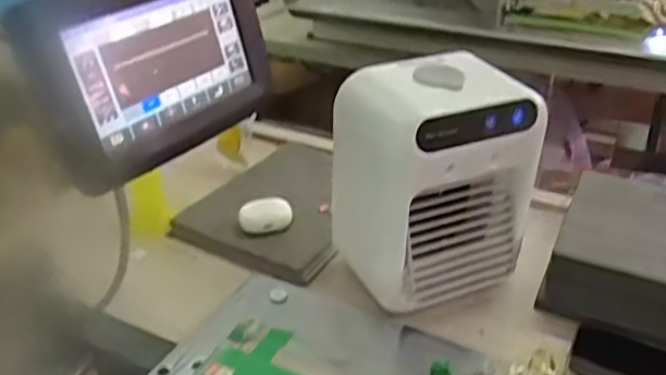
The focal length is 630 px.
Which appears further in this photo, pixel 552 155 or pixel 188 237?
pixel 552 155

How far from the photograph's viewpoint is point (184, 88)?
0.491 meters

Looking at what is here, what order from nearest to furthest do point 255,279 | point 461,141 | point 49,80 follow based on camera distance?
point 49,80 < point 461,141 < point 255,279

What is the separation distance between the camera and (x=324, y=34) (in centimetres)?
148.2

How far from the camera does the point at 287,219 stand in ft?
2.240

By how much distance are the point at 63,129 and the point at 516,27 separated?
3.450 ft

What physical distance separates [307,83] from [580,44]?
29.30 inches

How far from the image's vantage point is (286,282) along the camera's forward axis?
61.9 cm

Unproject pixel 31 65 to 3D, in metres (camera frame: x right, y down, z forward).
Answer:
(-0.198, -0.080, 0.412)

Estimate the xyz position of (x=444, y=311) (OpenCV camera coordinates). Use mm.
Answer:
(101, 112, 571)

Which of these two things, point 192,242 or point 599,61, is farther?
point 599,61

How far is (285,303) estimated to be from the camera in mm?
597

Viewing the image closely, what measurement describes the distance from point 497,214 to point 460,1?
1184 millimetres

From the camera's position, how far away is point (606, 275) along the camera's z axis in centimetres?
56.2

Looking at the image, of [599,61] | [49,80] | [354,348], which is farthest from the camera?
[599,61]

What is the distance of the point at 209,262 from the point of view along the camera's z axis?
2.182 ft

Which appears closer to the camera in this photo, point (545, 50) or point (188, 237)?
point (188, 237)

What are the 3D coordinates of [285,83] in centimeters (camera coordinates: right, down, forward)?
(-13.1, -28.7, 174.0)

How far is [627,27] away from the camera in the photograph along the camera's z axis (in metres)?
1.243

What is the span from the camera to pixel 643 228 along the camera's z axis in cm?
62.2

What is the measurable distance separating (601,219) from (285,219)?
12.80 inches

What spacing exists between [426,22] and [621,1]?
1.325 ft

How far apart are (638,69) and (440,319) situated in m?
0.880
